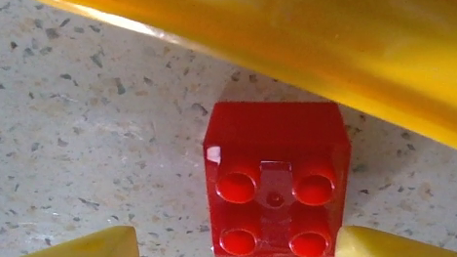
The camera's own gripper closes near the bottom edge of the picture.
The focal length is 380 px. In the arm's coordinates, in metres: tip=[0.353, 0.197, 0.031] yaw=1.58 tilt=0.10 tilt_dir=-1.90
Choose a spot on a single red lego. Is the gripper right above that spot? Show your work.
Single red lego: pixel (277, 192)
Where the gripper would land: (237, 244)
Offset right in the image ~ 0.009 m
Offset up in the image ~ 0.015 m
Image right, in the arm's axes = (cos(yaw), sin(yaw)) = (cos(1.58), sin(1.58)) = (-0.009, 1.000)
Image up, in the arm's axes = (-sin(yaw), cos(yaw)) = (-1.000, -0.009)
Move = offset right * image right + offset up * image up = 0.009 * (-0.009, 1.000) + 0.015 * (-1.000, -0.009) = (-0.015, 0.009) m
Goal = tip + move = (0.353, 0.197) + (-0.015, 0.009) = (0.338, 0.206) m
Distance to move = sqrt((-0.015)**2 + 0.009**2) = 0.017 m
Lined up (within 0.02 m)? 0.017 < 0.02, so yes
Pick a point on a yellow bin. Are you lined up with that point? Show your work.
Yellow bin: pixel (308, 21)
Where the gripper would land: (237, 244)
Offset right in the image ~ 0.012 m
Offset up in the image ~ 0.059 m
Image right, in the arm's axes = (cos(yaw), sin(yaw)) = (cos(1.58), sin(1.58)) = (-0.009, 1.000)
Image up, in the arm's axes = (-sin(yaw), cos(yaw)) = (-1.000, -0.009)
Move = offset right * image right + offset up * image up = 0.012 * (-0.009, 1.000) + 0.059 * (-1.000, -0.009) = (-0.059, 0.011) m
Goal = tip + move = (0.353, 0.197) + (-0.059, 0.011) = (0.294, 0.208) m
Distance to move = sqrt((-0.059)**2 + 0.011**2) = 0.060 m
Lined up (within 0.02 m)? 0.060 >= 0.02, so no
